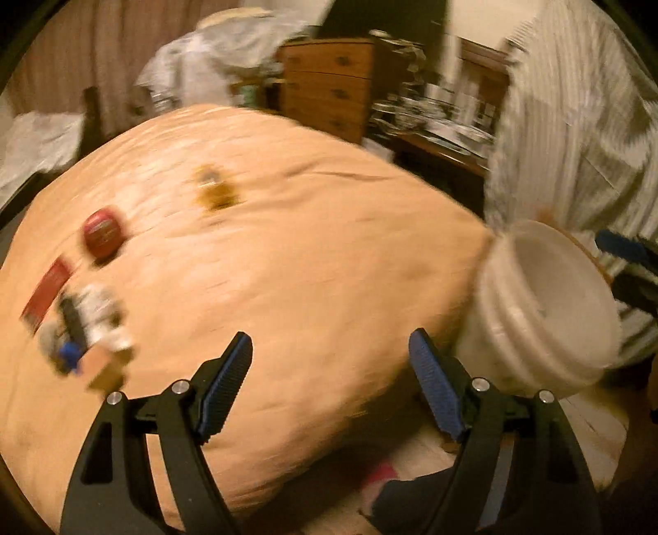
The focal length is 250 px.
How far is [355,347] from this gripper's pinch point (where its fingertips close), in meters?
0.083

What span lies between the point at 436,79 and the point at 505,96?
39.0 centimetres

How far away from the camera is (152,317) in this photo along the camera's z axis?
20.5 cm

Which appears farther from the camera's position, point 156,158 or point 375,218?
point 156,158

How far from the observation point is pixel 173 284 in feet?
0.760

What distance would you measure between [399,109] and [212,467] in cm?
124.6

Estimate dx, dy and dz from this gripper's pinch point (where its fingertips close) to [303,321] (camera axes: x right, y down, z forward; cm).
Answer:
(-2.4, 0.7, 8.7)

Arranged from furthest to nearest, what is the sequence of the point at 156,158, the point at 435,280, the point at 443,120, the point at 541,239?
the point at 443,120 > the point at 156,158 > the point at 541,239 > the point at 435,280

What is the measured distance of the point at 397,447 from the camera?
0.515 metres

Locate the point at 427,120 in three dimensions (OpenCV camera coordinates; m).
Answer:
(0.418, -0.661, 0.887)

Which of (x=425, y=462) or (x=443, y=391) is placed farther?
(x=425, y=462)

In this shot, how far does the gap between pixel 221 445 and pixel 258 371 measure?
0.230 ft

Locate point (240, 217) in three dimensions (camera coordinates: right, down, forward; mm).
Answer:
(-114, -69, 297)

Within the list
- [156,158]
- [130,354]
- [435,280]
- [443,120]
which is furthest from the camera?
[443,120]

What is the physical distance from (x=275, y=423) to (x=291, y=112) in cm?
176.6

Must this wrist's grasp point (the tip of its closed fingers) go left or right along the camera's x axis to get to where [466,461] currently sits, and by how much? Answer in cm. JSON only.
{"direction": "right", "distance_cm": 3.5}

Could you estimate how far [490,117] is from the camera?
0.807m

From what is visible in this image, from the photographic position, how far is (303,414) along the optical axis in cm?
17.0

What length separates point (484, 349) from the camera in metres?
0.242

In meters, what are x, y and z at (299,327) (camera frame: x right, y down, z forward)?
(-0.028, 0.047, 0.214)

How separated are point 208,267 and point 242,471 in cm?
20.1

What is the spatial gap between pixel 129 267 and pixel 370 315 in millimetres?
293

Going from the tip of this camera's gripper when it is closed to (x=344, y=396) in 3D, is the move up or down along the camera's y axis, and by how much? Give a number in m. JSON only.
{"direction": "down", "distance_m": 0.063}

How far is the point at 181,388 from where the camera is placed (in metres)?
0.070

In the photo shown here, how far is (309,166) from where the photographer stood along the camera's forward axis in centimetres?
39.0

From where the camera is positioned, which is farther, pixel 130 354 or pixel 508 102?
pixel 508 102

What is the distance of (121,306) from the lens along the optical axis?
207 millimetres
